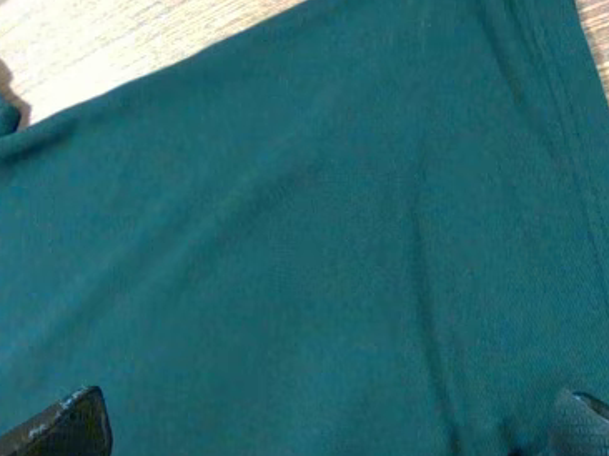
Does the TCP fall short of the fabric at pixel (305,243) after 0.1 meters along its heading? Format: JSON
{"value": true}
What's the left-right separation from the fingertips to the fabric in m? Round it. Format: JSON Use signs: + is left.
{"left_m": 0.02}
